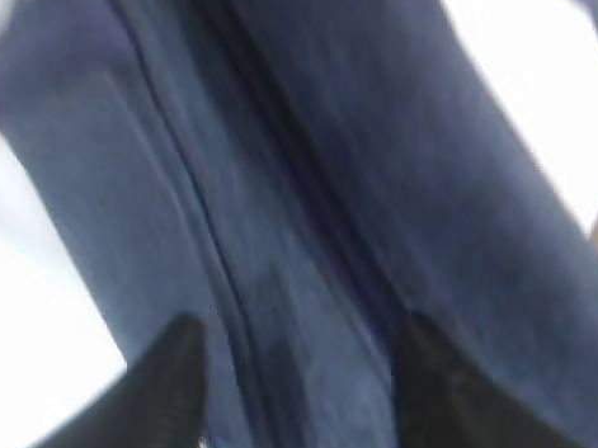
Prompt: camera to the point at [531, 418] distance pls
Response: The distance from the camera to the point at [531, 418] is 3.3 in.

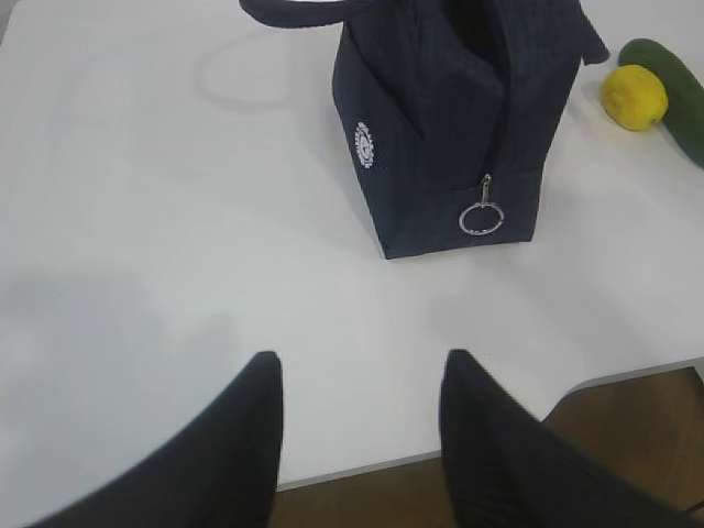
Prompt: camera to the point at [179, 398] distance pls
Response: The distance from the camera to the point at [179, 398] is 14.5 in.

